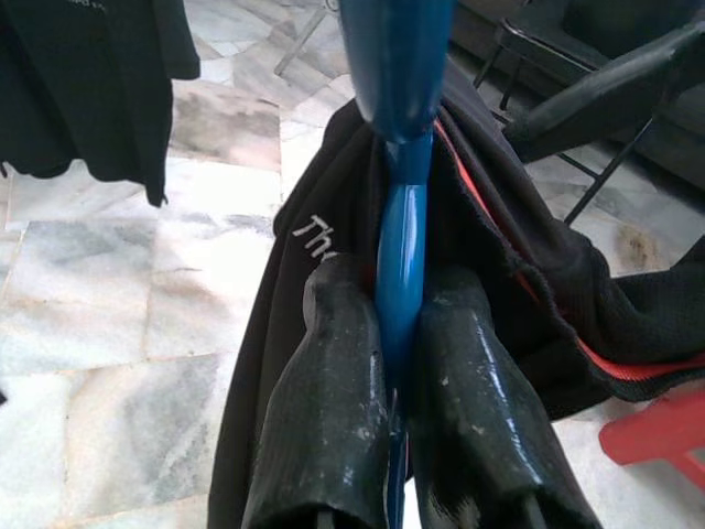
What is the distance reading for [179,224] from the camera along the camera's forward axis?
38.75 inches

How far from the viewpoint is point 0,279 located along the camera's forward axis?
33.11 inches

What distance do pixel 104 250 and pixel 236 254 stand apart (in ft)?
0.881

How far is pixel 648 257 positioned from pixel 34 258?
1466 millimetres

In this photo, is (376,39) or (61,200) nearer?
(376,39)

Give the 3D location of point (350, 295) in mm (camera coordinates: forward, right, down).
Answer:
(79, -1, 5)

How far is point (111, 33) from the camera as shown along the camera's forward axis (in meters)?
0.584

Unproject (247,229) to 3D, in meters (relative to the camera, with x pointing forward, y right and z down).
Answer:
(1.009, -0.243, -0.083)

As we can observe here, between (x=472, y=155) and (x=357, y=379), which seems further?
(x=472, y=155)

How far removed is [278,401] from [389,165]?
0.155 ft

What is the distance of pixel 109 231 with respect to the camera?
0.942 meters

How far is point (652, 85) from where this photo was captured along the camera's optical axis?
5.90 inches

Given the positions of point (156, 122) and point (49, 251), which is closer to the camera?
point (156, 122)

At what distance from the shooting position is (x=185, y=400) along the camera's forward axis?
0.774m

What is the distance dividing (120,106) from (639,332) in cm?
75.6

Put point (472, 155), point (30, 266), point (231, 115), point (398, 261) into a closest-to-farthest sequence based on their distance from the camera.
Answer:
point (398, 261) → point (472, 155) → point (30, 266) → point (231, 115)

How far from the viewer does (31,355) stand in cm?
77.0

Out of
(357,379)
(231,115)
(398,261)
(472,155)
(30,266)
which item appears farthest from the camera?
(231,115)

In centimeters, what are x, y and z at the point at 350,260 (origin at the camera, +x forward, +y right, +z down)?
(9.2, -0.1, -0.1)

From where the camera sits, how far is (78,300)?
0.841m

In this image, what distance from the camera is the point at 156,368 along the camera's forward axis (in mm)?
796

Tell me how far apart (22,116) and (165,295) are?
381 mm

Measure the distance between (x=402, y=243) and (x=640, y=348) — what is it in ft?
0.291
